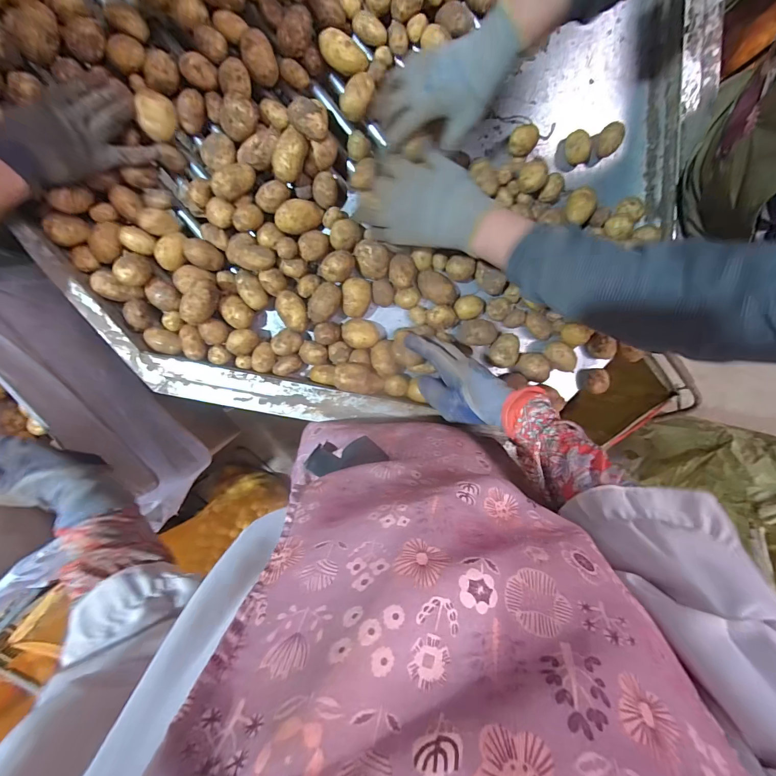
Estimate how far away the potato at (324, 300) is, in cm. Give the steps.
Opposite edges: (324, 281), (324, 322)
True size ≈ 5.6 cm
Size in pixels = 322 − 281 = 41 px
Focal length ≈ 370 px
Depth = focal length × true size / size in pixels = 370 × 5.6 / 41 = 50.5 cm
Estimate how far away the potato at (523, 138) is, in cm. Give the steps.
Opposite edges: (523, 124), (523, 157)
True size ≈ 4.6 cm
Size in pixels = 157 − 124 = 33 px
Depth = focal length × true size / size in pixels = 370 × 4.6 / 33 = 51.6 cm
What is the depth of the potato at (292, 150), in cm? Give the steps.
Opposite edges: (296, 130), (280, 181)
True size ≈ 7.0 cm
Size in pixels = √((296 − 280)² + (181 − 130)²) = 53 px
Depth = focal length × true size / size in pixels = 370 × 7.0 / 53 = 48.9 cm
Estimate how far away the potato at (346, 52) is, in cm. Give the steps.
Opposite edges: (323, 30), (362, 71)
True size ≈ 7.4 cm
Size in pixels = √((362 − 323)² + (71 − 30)²) = 57 px
Depth = focal length × true size / size in pixels = 370 × 7.4 / 57 = 48.0 cm
